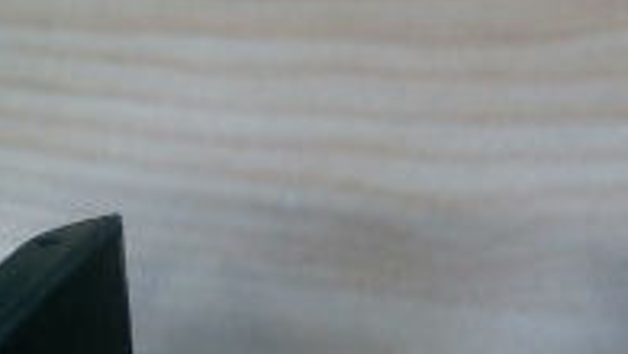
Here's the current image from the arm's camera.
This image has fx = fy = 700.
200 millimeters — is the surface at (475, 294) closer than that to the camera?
yes
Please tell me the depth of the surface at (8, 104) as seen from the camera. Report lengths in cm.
The surface at (8, 104) sits about 14.3 centimeters away.
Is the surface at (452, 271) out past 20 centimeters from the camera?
no
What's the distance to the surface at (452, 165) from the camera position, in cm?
Estimated at 13.5 centimeters.
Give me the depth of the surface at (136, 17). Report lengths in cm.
Around 15.6 centimeters.
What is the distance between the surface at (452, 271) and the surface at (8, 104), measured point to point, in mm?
About 93 millimeters, straight-line.
